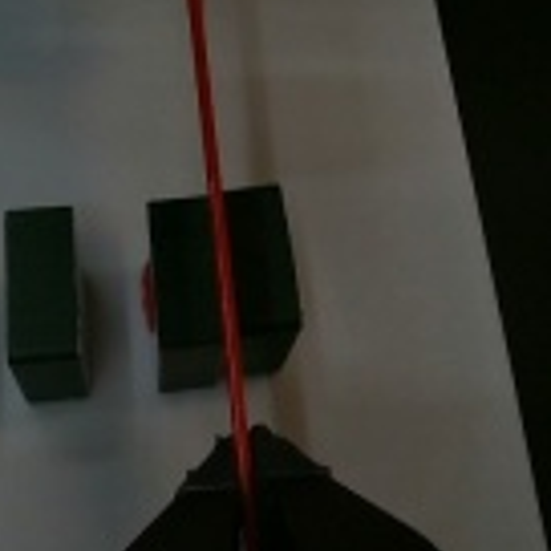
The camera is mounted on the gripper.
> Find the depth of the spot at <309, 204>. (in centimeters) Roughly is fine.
23 cm.
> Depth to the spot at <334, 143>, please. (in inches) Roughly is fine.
10 in.
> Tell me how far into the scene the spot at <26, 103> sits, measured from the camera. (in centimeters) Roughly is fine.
23 cm.
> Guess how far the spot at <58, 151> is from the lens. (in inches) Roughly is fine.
9 in.
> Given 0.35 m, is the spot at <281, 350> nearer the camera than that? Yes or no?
Yes.
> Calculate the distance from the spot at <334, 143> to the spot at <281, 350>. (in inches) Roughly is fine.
3 in.
